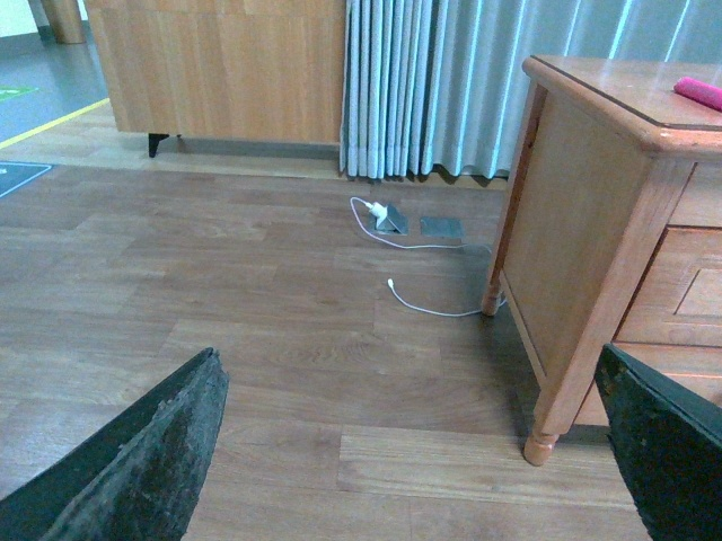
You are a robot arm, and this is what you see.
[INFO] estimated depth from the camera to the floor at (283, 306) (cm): 100.1
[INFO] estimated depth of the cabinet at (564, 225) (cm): 59.4
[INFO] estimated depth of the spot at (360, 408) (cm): 77.5
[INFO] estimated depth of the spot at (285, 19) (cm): 139.3
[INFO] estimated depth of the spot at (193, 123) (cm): 161.7
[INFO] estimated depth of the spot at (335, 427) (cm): 73.8
